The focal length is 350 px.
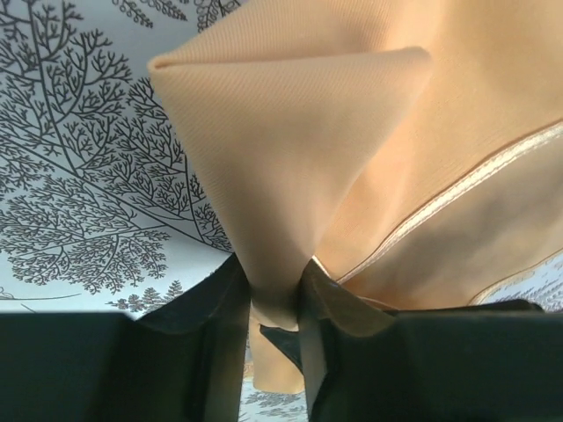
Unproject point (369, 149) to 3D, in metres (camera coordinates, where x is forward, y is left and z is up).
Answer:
(0.100, -0.028, 0.019)

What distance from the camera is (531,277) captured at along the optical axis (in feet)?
0.85

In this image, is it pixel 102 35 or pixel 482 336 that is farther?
pixel 102 35

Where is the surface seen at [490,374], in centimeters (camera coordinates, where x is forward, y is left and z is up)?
(3.0, -1.9, -1.4)

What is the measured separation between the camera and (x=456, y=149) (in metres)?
0.13

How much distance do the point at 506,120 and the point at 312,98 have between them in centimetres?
8.6

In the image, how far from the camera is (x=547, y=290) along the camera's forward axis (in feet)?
0.96

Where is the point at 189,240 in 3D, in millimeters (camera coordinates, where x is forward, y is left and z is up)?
(136, 33, -10)

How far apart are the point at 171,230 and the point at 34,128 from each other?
5.5cm

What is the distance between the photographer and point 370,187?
128 millimetres

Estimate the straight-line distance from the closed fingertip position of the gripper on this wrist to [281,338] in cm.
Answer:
4.5

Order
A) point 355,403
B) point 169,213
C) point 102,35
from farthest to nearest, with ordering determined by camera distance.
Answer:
1. point 169,213
2. point 102,35
3. point 355,403

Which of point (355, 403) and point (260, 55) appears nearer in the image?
point (355, 403)

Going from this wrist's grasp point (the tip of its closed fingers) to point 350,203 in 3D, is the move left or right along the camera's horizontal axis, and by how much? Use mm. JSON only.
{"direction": "right", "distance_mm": 30}

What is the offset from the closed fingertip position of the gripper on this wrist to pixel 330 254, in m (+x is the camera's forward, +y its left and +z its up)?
(0.000, -0.025, 0.001)

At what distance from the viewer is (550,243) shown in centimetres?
21.4

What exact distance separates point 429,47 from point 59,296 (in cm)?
16.3

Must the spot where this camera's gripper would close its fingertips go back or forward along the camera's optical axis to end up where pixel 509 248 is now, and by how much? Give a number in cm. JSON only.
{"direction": "forward", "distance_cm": 5.5}

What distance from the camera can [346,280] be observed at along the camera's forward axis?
0.17 m

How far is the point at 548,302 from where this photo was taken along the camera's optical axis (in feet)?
1.06

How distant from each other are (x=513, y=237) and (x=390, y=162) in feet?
0.40

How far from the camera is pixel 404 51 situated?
8.7 centimetres

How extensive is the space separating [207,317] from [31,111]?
6.8 centimetres

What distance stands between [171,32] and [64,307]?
127 millimetres

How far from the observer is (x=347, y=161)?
0.10 m

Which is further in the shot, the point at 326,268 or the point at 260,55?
the point at 326,268

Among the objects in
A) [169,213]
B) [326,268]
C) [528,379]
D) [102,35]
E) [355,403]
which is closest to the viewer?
[528,379]
